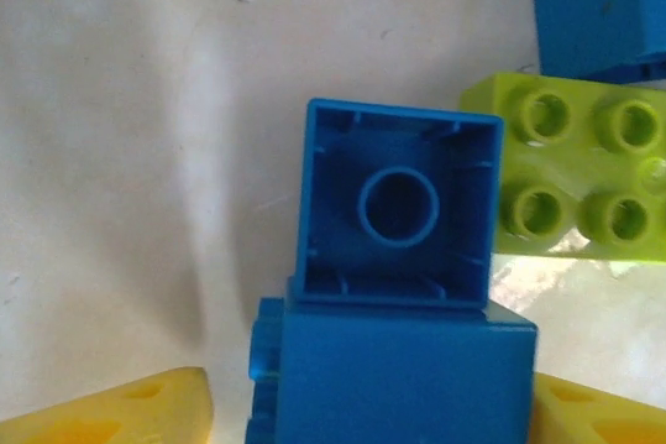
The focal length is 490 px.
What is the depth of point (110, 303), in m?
0.095
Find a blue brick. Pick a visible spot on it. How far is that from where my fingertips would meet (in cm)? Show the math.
Where the fingertips would meet: pixel (356, 394), depth ≈ 9.4 cm
Blue brick: pixel (399, 411), depth ≈ 6.9 cm
Forward = object depth − fingertip depth = 6.9 − 9.4 = -2.5 cm
Right of the fingertips ≈ 0.6 cm
Down from the fingertips ≈ -0.7 cm
Total distance = √(forward² + right² + down²) = √((-2.5)² + 0.6² + (-0.7)²) = 2.7 cm
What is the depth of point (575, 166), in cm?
8.3
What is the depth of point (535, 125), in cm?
8.4
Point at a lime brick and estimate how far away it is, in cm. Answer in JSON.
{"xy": [633, 168], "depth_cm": 8.4}
